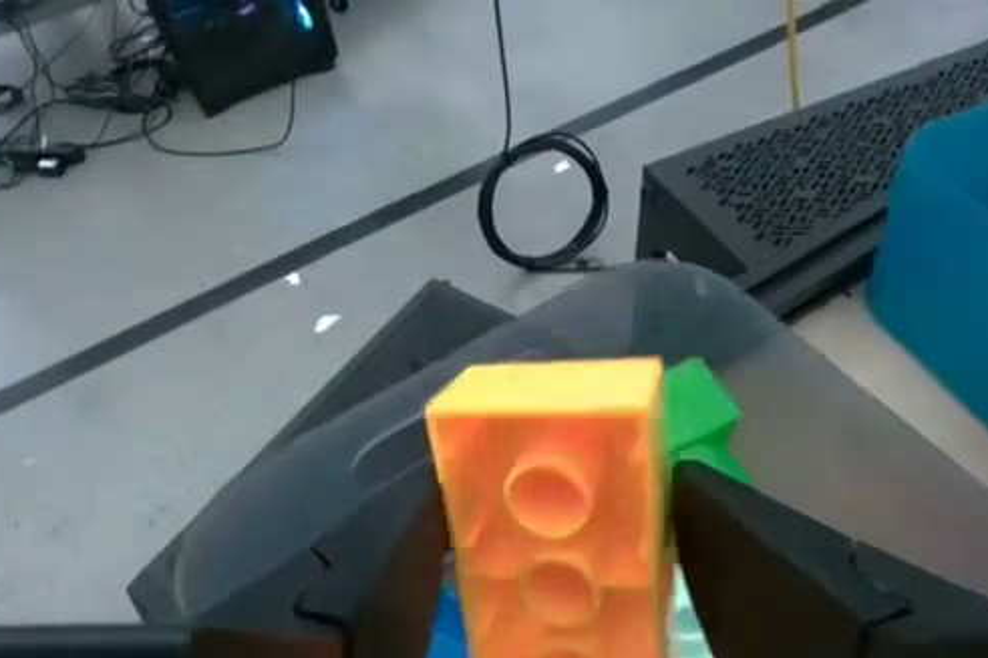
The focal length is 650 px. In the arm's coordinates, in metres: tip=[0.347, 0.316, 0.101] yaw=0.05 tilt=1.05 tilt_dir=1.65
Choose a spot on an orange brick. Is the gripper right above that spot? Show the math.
Orange brick: at (546, 502)
Where the gripper would land: (552, 483)
Error right in the picture ≈ -0.002 m
Error up in the picture ≈ -0.011 m
Picture right, in the arm's axes = (cos(yaw), sin(yaw)) = (cos(0.05), sin(0.05)) = (0.999, 0.050)
Picture up, in the arm's axes = (-sin(yaw), cos(yaw)) = (-0.050, 0.999)
Move = error right × picture right + error up × picture up = -0.002 × (0.999, 0.050) + (-0.011) × (-0.050, 0.999) = (-0.001, -0.011) m
Goal = tip + move = (0.347, 0.316) + (-0.001, -0.011) = (0.346, 0.305) m
Distance to move = √((-0.001)² + (-0.011)²) = 0.011 m
Lined up (within 0.02 m)? 0.011 < 0.02, so yes
